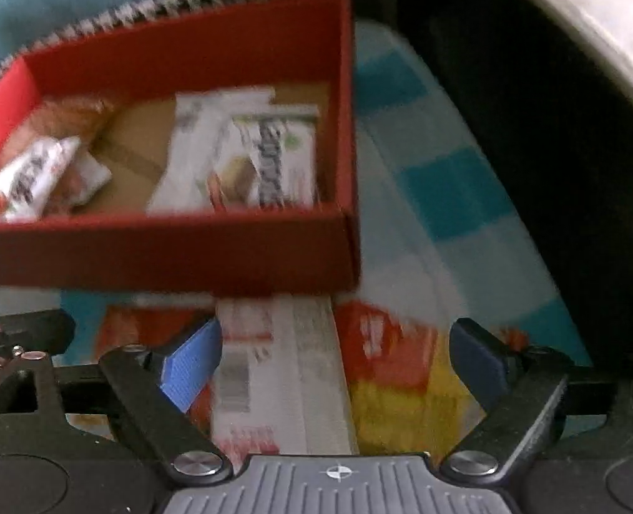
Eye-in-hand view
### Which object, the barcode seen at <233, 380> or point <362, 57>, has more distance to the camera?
Point <362, 57>.

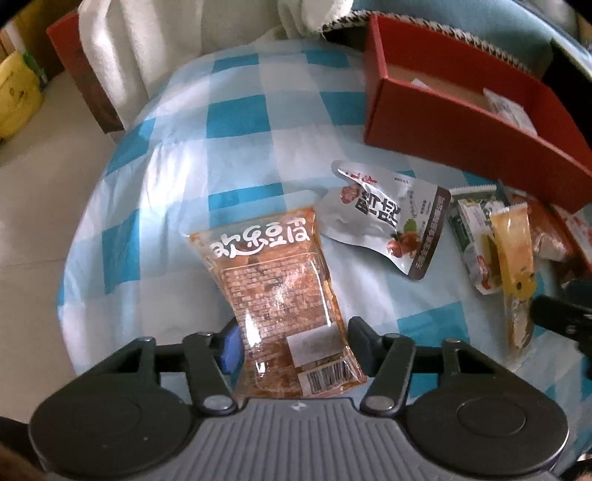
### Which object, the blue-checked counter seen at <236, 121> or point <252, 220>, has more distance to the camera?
The blue-checked counter seen at <236, 121>.

